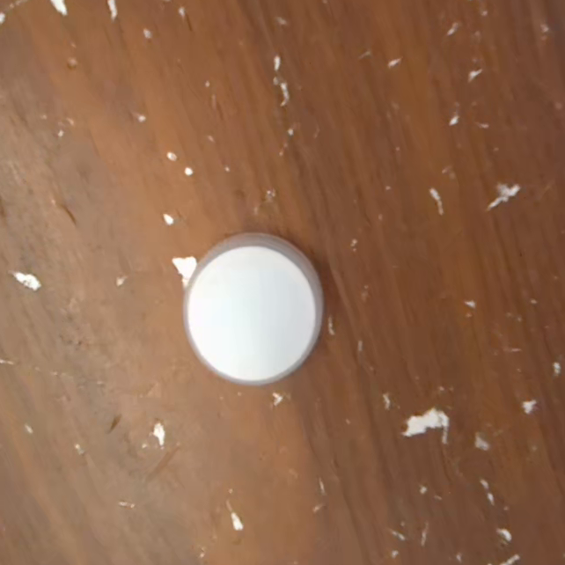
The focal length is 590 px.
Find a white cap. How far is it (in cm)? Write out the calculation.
Location: (255, 294)
Edges: (184, 309), (322, 309)
Apparent size = 322 - 184 = 138 px
Actual size ≈ 4.1 cm
Depth = focal length × actual size / apparent size = 590 × 4.1 / 138 = 17.5 cm
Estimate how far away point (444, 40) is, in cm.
17.7
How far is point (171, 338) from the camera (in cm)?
18.4
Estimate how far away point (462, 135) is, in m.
0.180
